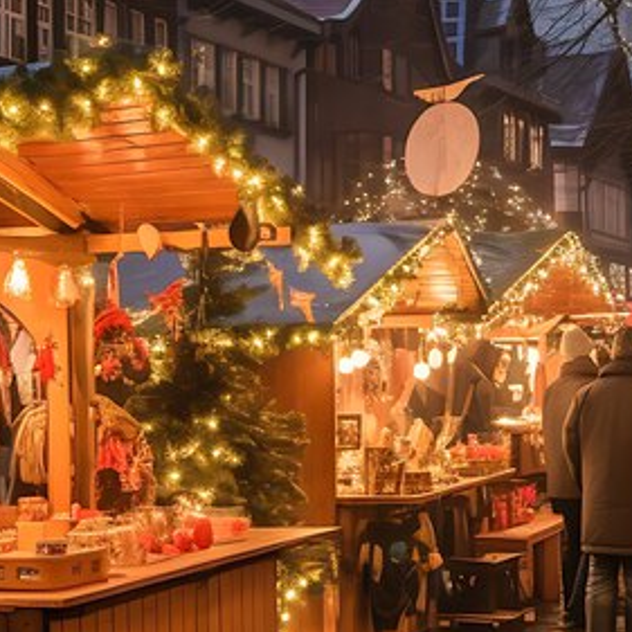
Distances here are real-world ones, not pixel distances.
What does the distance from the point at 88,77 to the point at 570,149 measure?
150 ft

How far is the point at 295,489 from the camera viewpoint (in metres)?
9.99

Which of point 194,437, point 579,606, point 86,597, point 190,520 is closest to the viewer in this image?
point 86,597

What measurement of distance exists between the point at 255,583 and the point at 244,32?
26.0 metres

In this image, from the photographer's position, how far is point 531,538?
516 inches

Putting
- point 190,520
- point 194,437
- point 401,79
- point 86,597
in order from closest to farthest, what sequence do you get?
1. point 86,597
2. point 190,520
3. point 194,437
4. point 401,79

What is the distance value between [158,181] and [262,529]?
1.89m

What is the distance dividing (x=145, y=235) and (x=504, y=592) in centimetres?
491

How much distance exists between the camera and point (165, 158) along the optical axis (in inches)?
333

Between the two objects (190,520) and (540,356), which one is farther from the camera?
(540,356)

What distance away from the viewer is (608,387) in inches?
412

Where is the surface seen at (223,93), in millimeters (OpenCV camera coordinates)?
(-1714, -4182, 32176)

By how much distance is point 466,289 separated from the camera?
14.3 metres

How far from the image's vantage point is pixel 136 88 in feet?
24.4

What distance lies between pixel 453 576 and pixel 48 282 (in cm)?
452

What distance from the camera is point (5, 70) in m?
7.26

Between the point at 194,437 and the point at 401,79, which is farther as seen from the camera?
the point at 401,79

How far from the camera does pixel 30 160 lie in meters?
8.74

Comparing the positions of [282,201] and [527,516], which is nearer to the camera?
[282,201]

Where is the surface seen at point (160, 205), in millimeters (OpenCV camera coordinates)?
(-835, -594, 9258)

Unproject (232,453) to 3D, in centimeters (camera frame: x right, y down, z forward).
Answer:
(-47, 78, 959)

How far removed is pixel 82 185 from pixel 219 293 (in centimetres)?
140

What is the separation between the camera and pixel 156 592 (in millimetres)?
7111
